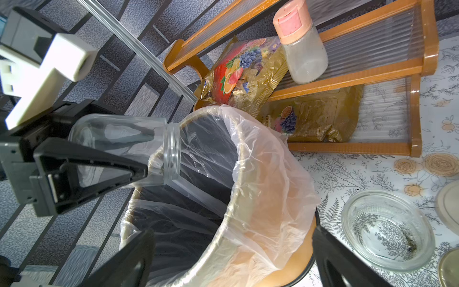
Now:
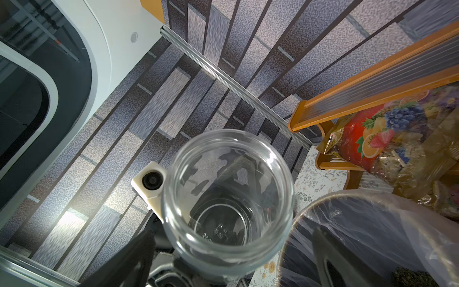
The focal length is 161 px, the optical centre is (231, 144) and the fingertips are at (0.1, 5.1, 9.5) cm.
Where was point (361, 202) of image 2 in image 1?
[207, 119]
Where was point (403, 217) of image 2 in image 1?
[224, 114]
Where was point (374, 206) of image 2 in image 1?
[214, 118]
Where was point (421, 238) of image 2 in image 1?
[231, 123]
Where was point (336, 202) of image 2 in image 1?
[192, 125]
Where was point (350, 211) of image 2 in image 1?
[204, 134]
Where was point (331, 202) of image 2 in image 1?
[187, 127]
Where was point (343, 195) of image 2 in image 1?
[196, 115]
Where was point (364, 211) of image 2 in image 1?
[214, 130]
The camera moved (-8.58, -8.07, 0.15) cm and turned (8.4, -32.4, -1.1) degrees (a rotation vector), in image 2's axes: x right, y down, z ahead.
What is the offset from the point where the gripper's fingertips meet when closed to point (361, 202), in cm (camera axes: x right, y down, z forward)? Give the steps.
Match in image 1: (207, 119)
Lens distortion: small, but non-square pixels can throw off triangulation
Depth ≈ 24.3 cm
Right of the camera ≈ 19.6 cm
Down from the camera ≈ 8.2 cm
Offset = (right, down, depth) - fingertips = (19.6, 8.2, 24.3) - (0.1, 5.1, 9.5) = (19.5, 3.1, 14.8) cm
If I closed now, would that point be between the fingertips? no
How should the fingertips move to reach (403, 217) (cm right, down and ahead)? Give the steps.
Match in image 1: (224, 114)
Lens distortion: small
Corrected for the turn = (224, 114) rotated by (-8.4, 32.4, 1.1) degrees = (323, 137)
Disparity in x = 323 - 403 = -80 px
Pixels from centre = 323 - 231 = 92 px
Depth = (focal length · move right - pixels from centre · move ahead) / disparity = (161 · (-8.58) - 92 · 0.15) / (-80) = (-1381.38 - 13.8) / (-80) = -1395.18 / (-80) = 17.4 cm
Right of the camera ≈ 18.7 cm
Down from the camera ≈ 7.4 cm
Offset = (right, down, depth) - fingertips = (18.7, 7.4, 17.4) - (0.1, 5.1, 9.5) = (18.6, 2.3, 7.9) cm
If I closed now, would that point be between the fingertips? no
